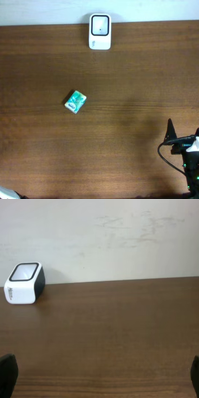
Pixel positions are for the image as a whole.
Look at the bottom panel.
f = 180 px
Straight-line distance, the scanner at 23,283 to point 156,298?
About 14.7 inches, straight-line.

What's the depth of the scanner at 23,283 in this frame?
About 19.9 inches.

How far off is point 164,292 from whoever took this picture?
20.9 inches from the camera.

